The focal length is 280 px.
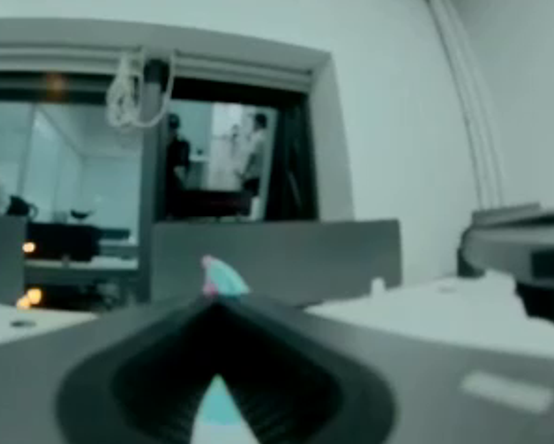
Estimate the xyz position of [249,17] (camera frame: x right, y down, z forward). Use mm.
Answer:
(-86, -854, 981)

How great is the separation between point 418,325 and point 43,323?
2.788 feet

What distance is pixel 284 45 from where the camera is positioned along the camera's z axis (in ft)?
3.485

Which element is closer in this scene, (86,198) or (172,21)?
(172,21)

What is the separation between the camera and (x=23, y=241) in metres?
0.549

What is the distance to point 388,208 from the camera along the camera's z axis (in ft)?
3.981

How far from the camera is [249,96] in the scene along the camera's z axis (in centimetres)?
137.1

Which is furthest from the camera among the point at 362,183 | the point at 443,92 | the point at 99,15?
the point at 443,92

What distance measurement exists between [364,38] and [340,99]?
1.550 ft

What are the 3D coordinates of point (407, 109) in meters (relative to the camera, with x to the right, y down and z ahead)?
(0.689, -0.544, 1.344)

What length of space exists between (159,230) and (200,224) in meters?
0.108

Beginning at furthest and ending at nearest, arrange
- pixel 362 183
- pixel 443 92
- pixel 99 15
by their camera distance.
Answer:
pixel 443 92, pixel 362 183, pixel 99 15

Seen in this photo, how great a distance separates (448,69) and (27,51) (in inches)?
93.53

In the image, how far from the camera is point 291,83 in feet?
4.168

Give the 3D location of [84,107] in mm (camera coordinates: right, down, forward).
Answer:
(-1012, -584, 1174)

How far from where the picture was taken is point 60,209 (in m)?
1.218

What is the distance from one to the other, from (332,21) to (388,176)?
804 millimetres

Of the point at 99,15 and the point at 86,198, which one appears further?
the point at 86,198

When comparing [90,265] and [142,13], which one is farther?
[90,265]

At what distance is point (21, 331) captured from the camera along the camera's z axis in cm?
44.4

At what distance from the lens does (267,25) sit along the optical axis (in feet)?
3.336

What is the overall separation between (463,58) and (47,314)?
8.064ft

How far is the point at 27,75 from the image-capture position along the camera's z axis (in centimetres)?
93.0
